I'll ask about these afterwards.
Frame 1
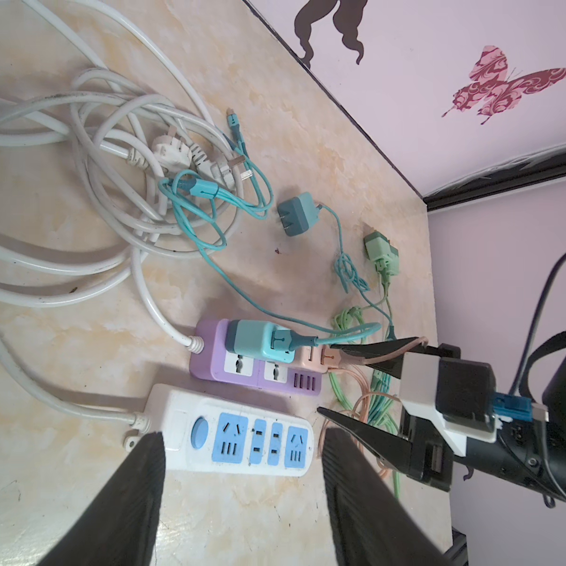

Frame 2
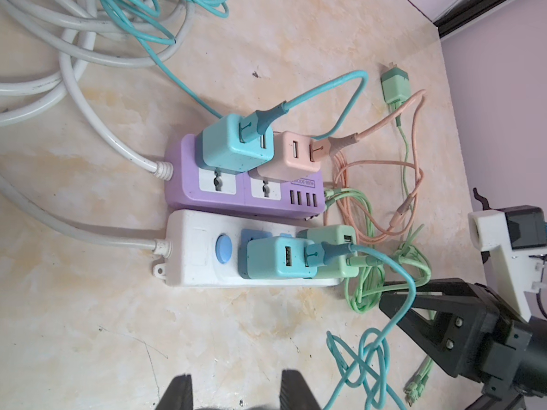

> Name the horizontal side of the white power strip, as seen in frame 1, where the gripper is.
right
